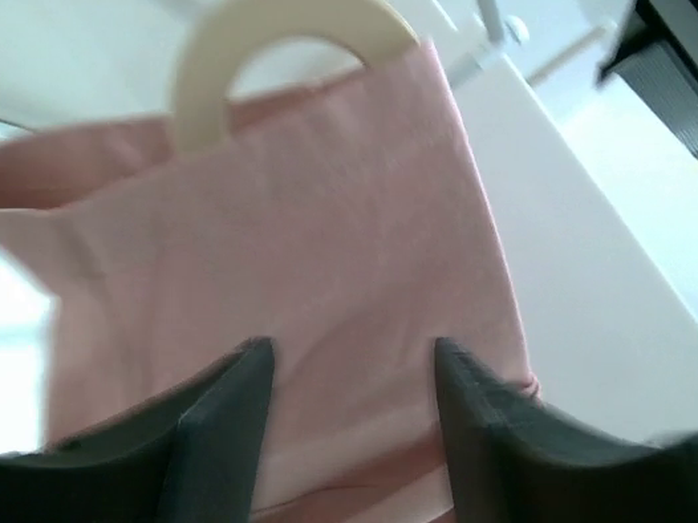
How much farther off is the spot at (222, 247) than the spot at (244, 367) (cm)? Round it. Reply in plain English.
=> By about 6 centimeters.
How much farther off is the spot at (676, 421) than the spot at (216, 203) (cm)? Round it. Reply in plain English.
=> By about 50 centimeters.
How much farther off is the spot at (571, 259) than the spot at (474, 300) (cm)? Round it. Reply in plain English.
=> By about 55 centimeters.
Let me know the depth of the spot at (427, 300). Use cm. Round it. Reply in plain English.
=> Maybe 17 centimeters.
